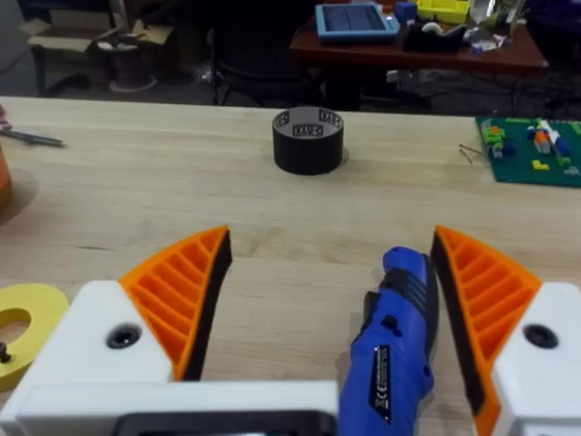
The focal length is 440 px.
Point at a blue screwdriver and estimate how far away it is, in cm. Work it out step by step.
Location: (387, 333)
Opposite edges: (354, 338), (430, 353)
Span in pixels = sqrt((430 - 354)**2 + (353 - 338)**2) = 77 px
Real span ~ 5.2 cm
Depth = focal length * real span / span in pixels = 440 * 5.2 / 77 = 29.7 cm
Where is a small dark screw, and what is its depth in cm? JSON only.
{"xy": [0, 353], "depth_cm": 29.4}
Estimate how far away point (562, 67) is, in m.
3.246
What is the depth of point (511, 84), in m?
3.097
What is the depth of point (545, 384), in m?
0.104
